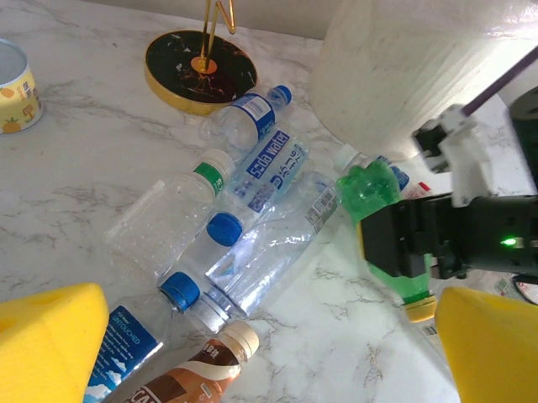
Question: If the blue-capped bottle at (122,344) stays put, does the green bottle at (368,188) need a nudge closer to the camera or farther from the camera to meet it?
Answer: closer

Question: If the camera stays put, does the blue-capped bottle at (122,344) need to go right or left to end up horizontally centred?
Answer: right

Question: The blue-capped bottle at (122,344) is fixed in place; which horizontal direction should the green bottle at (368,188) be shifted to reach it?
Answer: left

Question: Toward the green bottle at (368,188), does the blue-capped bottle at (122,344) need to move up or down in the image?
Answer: up

